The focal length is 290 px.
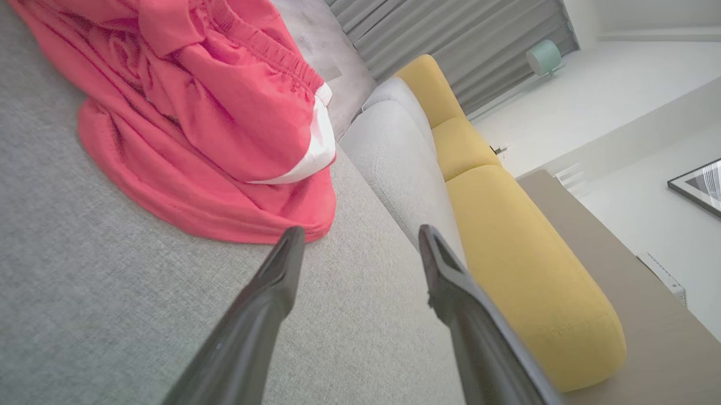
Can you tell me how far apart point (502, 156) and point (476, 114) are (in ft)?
4.64

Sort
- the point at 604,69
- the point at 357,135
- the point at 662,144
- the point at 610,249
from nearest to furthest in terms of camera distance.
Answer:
the point at 357,135 → the point at 610,249 → the point at 662,144 → the point at 604,69

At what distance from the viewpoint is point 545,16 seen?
306.1 centimetres

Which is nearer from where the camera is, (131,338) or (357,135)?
(131,338)

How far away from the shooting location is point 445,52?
10.976ft

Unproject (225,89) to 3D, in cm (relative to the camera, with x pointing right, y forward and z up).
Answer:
(-7.8, 16.4, 6.5)

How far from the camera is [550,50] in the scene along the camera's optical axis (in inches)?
107.64

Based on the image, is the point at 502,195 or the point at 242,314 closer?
the point at 242,314

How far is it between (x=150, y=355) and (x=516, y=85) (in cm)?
409.6

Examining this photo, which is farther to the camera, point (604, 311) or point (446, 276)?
point (604, 311)

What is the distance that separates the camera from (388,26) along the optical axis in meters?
3.30

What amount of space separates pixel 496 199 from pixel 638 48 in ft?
7.92

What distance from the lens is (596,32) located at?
3.00 metres

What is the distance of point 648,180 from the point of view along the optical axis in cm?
154.2

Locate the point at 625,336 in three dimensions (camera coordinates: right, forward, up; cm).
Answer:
(84.8, 85.0, -42.7)

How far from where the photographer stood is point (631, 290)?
37.22 inches

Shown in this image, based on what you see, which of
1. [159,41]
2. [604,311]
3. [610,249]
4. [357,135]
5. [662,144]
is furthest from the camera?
[662,144]

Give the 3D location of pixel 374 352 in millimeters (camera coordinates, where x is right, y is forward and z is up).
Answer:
(13, 244, -133)

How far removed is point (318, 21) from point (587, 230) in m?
2.50

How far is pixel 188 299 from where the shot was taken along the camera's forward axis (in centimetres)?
14.7

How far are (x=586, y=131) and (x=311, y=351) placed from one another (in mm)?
2292

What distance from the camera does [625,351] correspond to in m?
0.75

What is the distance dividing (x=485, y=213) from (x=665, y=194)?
1049 millimetres
